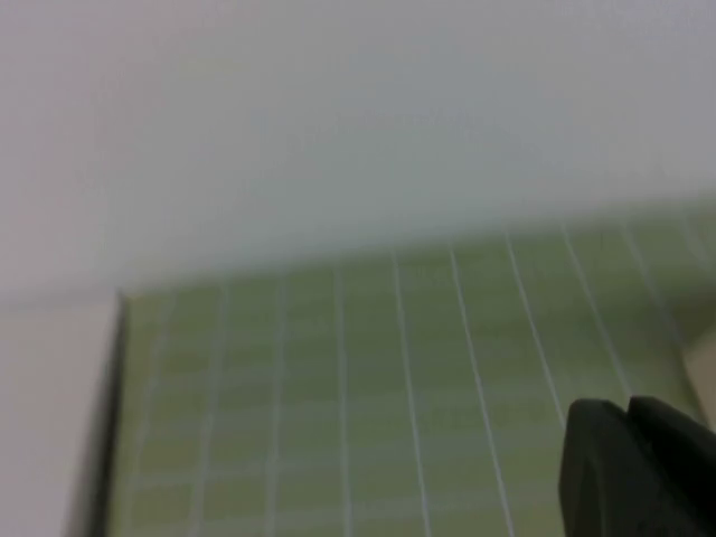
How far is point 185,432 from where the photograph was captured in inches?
19.87

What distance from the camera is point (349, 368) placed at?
527 millimetres

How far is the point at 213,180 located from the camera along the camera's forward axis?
0.550 m

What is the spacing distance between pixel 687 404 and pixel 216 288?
38.9 centimetres

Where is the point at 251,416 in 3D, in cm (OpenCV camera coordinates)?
(-7.7, 10.4, 50.7)

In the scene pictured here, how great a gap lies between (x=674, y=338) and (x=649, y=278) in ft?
0.212

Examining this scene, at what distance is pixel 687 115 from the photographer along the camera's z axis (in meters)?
0.534

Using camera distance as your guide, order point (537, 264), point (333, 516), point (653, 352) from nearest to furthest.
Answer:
1. point (333, 516)
2. point (653, 352)
3. point (537, 264)

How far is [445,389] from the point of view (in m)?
0.501

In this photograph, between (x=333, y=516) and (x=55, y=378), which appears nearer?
(x=333, y=516)

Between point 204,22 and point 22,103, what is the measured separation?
0.149 metres

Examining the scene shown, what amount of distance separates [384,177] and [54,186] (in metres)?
0.265

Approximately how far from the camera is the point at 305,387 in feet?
1.703

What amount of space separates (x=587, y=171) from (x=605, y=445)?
0.518m

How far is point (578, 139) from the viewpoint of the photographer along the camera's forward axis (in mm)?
545

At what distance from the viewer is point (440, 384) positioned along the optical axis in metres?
0.505

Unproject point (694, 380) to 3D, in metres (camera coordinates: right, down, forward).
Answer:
(0.227, 0.069, 0.454)

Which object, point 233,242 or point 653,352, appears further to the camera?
point 233,242

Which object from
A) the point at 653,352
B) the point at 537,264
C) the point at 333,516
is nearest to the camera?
the point at 333,516

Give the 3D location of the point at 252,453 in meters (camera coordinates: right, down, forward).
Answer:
(-0.072, 0.126, 0.484)

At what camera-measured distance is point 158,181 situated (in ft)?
1.795

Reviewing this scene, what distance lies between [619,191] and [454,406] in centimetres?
25.3

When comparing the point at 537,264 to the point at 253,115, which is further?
the point at 537,264
